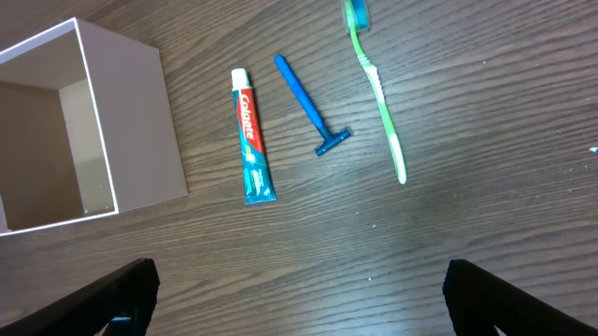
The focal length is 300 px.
- How far in front of the tool tip does the blue handle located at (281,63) sit along the gripper's pointing direction, ignoring sideways offset? I need it in centimetres.
- approx. 26.0 cm
- How far in front of the tool tip does the toothpaste tube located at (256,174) sit along the gripper's pointing direction, ignoring sideways offset? I need it in centimetres.
- approx. 22.4 cm
- Is the gripper more to the left than the blue handle is?
- nope
- How far is the toothpaste tube laterally from where the fingertips are? I need it in centimetres.
- left: 4.5 cm
